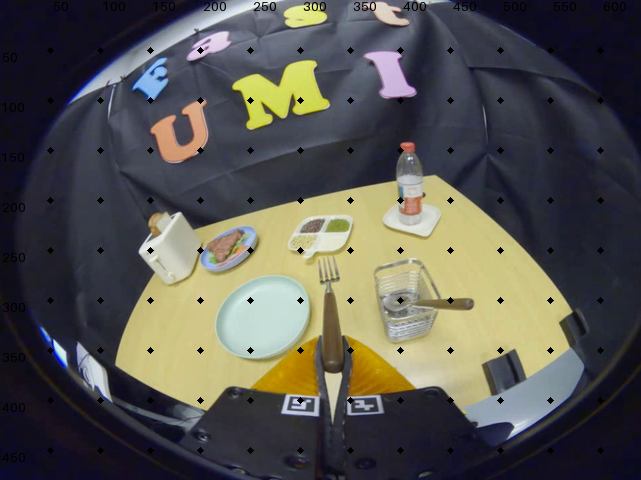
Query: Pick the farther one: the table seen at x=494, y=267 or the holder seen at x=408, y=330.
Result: The table
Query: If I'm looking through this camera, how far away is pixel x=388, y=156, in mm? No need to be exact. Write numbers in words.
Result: Eight hundred thirty-nine millimetres
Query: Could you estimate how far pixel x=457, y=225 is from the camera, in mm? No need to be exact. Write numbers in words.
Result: Four hundred fifty-eight millimetres
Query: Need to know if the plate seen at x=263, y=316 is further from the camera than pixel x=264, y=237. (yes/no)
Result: No
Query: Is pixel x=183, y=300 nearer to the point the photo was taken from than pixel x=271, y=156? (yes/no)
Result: Yes
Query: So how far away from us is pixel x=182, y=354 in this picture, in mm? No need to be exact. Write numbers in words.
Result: Three hundred thirty-one millimetres
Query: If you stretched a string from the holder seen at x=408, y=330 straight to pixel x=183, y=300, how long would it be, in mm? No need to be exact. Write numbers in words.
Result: Five hundred sixty-eight millimetres
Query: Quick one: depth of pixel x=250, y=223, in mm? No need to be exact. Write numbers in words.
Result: Seven hundred ninety-nine millimetres
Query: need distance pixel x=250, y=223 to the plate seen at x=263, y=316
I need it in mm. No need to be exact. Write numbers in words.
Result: Five hundred five millimetres
